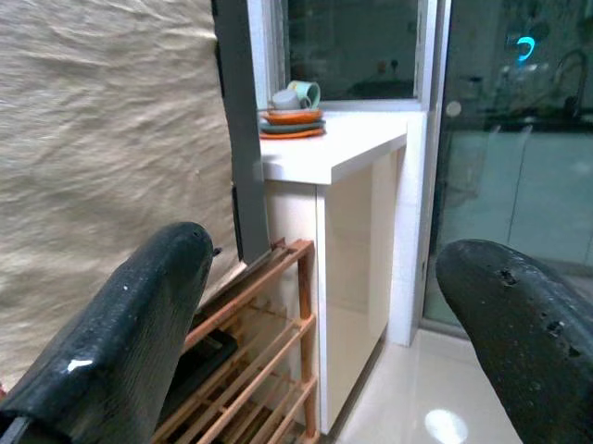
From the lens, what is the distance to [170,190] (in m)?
0.446

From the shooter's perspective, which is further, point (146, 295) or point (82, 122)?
point (82, 122)

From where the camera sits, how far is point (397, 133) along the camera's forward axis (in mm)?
955

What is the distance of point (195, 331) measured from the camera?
0.496m

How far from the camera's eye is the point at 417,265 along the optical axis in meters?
1.108

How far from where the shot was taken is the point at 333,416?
2.973ft

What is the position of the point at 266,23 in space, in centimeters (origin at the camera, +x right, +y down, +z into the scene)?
(-8.3, -57.9, 108.8)

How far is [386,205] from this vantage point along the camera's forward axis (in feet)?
3.298

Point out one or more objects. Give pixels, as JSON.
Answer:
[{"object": "white counter", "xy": [334, 153]}]

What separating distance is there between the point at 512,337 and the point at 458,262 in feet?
0.073

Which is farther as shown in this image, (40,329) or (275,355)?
(275,355)

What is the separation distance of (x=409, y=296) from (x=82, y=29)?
105.9cm

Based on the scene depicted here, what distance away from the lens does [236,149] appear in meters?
0.540

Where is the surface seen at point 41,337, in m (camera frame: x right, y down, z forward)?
(-0.241, 0.113, 0.349)

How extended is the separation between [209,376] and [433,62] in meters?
0.943

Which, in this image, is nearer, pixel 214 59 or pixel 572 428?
pixel 572 428

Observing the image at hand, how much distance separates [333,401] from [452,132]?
2.747 ft

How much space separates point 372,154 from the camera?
0.801m
